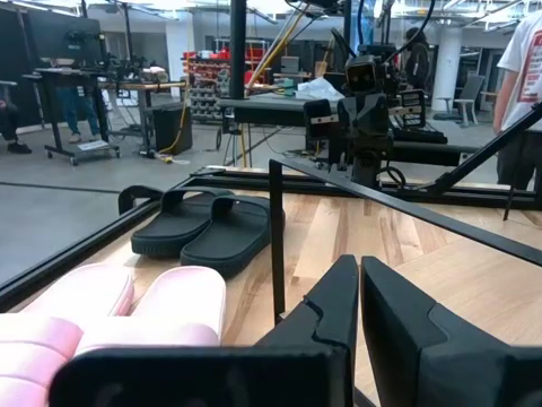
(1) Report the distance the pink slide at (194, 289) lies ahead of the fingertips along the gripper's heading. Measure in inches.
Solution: Approximately 11 inches.
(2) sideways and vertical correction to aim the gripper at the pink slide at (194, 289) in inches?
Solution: 7 inches to the left, 7 inches down.
